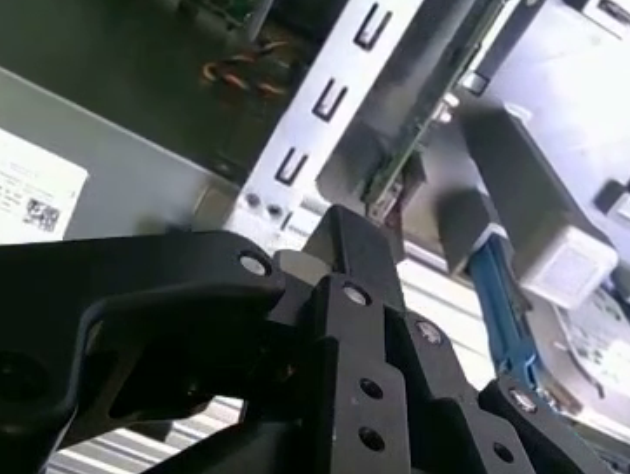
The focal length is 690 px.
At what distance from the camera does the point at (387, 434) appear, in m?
0.083 metres from the camera.
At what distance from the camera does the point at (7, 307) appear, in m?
0.078 metres from the camera.
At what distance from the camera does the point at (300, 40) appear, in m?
0.294 metres from the camera.
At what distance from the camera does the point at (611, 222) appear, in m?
0.383 metres from the camera.
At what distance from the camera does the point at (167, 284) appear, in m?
0.096 metres from the camera.
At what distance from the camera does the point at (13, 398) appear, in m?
0.067 metres from the camera.
